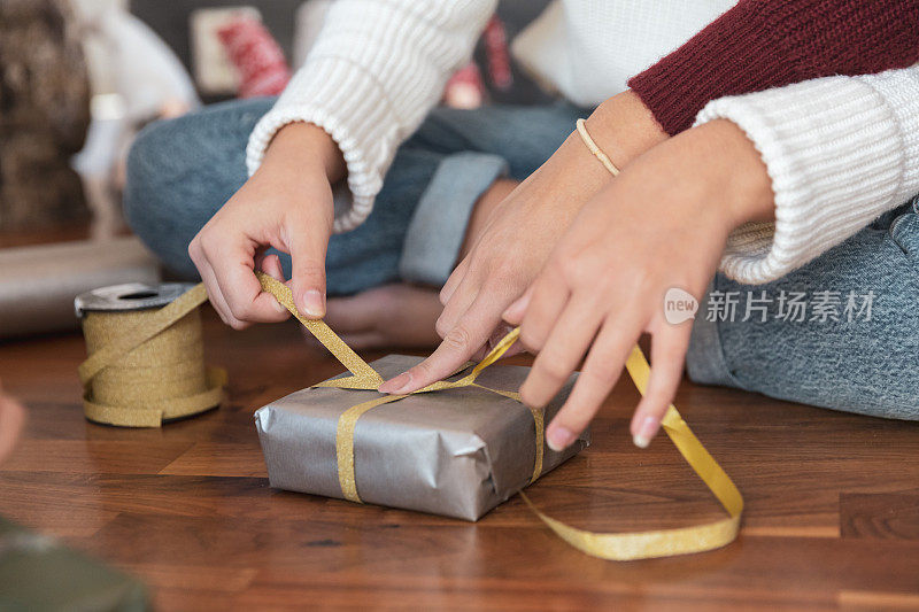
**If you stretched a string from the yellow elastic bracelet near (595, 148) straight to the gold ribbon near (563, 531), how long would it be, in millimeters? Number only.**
183

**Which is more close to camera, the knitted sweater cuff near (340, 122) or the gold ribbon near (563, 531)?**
gold ribbon

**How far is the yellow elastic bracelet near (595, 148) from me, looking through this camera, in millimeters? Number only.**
616

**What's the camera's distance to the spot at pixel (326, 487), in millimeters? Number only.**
597

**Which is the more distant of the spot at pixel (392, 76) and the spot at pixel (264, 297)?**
spot at pixel (392, 76)

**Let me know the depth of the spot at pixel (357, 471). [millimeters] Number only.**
584

